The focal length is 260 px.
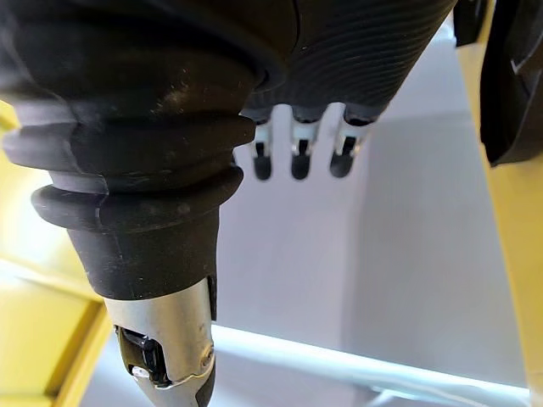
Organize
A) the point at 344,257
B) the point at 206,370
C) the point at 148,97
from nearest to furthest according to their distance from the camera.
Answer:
the point at 148,97 < the point at 206,370 < the point at 344,257

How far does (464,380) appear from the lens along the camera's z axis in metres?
0.520

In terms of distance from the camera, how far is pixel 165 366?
0.081m

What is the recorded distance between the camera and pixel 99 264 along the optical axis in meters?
0.063

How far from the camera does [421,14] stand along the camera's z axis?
0.074 metres

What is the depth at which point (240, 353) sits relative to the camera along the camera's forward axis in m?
0.747

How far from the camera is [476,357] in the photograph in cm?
53.0

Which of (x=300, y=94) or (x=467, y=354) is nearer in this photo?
(x=300, y=94)

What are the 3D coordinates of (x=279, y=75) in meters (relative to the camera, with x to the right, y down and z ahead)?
(0.004, -0.039, 0.074)

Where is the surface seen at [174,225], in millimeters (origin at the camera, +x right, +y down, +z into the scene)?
(-21, 3, 60)

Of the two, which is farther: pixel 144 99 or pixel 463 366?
pixel 463 366

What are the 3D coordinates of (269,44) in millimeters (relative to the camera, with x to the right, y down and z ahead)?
(1, -41, 62)

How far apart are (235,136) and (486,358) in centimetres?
72.3

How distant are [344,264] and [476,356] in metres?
0.335

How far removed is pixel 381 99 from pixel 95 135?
0.098m

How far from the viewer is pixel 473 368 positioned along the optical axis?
1.719ft

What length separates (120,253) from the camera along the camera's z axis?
6.2 cm

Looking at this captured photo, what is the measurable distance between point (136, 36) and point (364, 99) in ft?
0.278

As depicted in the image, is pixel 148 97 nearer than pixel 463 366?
Yes

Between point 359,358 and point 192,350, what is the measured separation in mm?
665

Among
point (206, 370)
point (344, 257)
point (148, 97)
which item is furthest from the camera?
point (344, 257)

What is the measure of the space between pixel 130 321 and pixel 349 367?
68.7 centimetres

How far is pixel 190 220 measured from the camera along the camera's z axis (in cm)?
6.2
